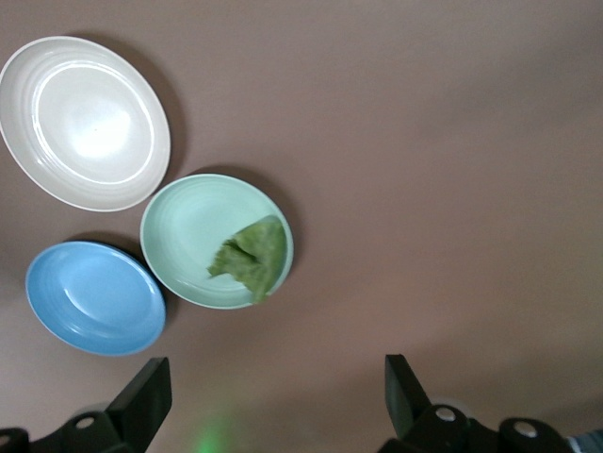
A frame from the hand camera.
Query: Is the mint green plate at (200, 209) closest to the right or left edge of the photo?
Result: left
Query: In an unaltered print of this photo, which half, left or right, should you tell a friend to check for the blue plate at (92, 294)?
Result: left
